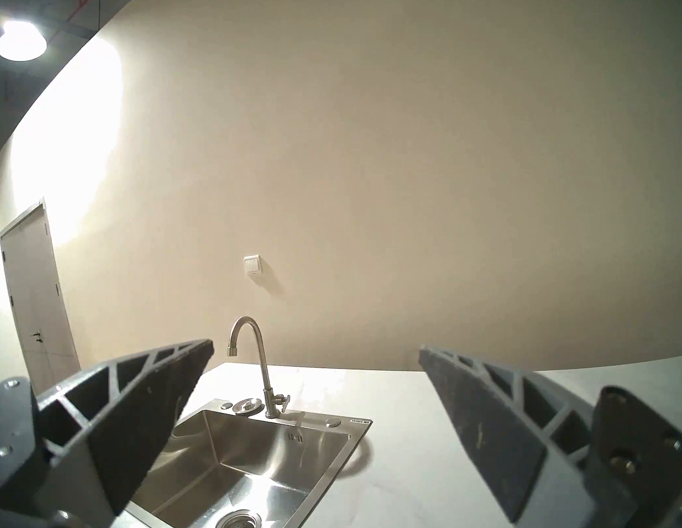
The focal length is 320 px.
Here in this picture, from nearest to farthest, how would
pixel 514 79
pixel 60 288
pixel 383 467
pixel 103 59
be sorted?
pixel 383 467
pixel 514 79
pixel 103 59
pixel 60 288

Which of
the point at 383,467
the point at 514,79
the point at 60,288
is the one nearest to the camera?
the point at 383,467

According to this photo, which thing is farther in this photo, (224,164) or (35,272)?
(35,272)

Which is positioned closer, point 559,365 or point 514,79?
point 514,79

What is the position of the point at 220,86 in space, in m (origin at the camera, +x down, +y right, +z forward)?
(-0.792, -0.529, 1.305)

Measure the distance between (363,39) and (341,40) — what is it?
85mm

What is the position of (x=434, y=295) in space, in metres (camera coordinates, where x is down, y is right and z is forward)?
(0.111, 0.329, 1.123)

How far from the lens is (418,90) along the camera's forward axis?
1043 mm

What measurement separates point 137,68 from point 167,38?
10.14 inches

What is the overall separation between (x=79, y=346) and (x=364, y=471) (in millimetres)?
2540

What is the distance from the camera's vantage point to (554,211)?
957 mm

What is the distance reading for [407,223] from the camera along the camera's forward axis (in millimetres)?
1121

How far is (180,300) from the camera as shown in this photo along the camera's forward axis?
1.575 metres

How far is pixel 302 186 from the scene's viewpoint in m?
1.239

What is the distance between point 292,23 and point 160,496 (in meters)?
1.650

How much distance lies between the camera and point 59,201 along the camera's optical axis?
6.338 ft

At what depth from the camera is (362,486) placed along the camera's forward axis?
0.536 m

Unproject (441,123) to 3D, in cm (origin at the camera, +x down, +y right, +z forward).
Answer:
(-46.3, 33.8, 103.4)

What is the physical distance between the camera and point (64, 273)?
2.024m

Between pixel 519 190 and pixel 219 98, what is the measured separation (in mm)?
1259

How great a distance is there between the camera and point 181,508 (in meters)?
0.710

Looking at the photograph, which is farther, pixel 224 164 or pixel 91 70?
pixel 91 70

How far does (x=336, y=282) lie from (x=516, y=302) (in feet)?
2.059
